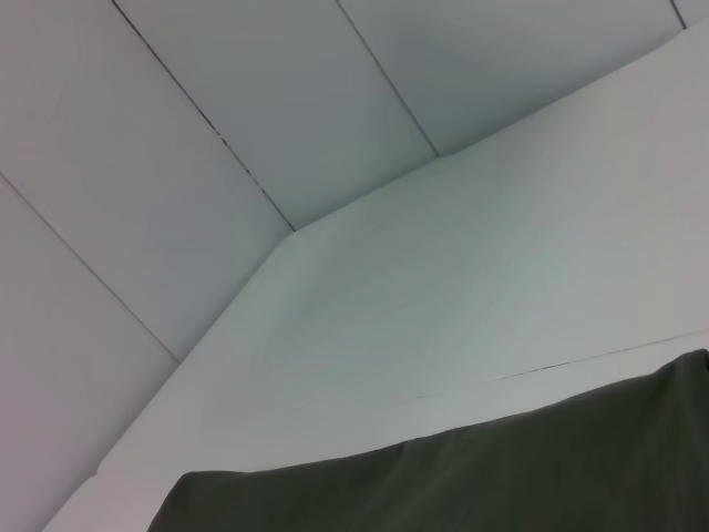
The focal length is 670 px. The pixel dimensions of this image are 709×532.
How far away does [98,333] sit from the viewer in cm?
102.7

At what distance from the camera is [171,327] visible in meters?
1.123

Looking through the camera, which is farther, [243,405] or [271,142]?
[271,142]

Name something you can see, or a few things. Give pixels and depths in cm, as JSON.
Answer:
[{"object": "pale panelled wall", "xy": [278, 100], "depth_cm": 116.6}]

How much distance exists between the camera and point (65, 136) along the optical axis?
1.055 metres

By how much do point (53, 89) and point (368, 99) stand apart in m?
0.491

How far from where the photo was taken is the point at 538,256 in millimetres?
622

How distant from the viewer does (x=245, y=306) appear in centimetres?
112.5

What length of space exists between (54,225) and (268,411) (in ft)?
1.682

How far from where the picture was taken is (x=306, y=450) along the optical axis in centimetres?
60.1

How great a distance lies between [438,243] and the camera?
81.0 centimetres

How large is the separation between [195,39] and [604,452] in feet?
3.308

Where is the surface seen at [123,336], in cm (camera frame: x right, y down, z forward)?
(-37.1, 10.5, 105.6)

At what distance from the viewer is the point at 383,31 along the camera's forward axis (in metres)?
1.011

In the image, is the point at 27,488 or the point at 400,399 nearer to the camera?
the point at 400,399

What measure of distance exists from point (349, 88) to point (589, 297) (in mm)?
683

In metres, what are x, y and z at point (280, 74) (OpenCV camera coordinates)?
(-0.134, -0.326, 1.131)

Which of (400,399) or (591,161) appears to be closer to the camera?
(400,399)
